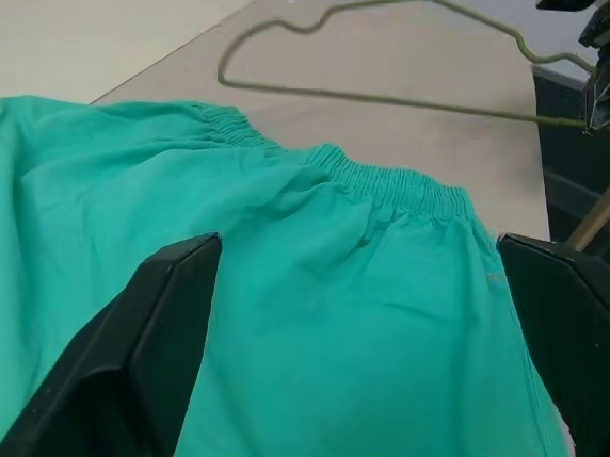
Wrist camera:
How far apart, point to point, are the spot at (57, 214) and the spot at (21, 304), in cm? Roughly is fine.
About 6 centimetres.
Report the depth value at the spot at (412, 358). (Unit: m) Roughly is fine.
About 0.20 metres.
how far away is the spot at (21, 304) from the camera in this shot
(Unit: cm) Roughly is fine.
About 21 centimetres.
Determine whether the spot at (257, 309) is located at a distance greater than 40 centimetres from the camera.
No.
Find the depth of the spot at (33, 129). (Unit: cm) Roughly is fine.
About 30 centimetres.
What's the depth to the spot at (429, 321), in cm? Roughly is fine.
About 22 centimetres.
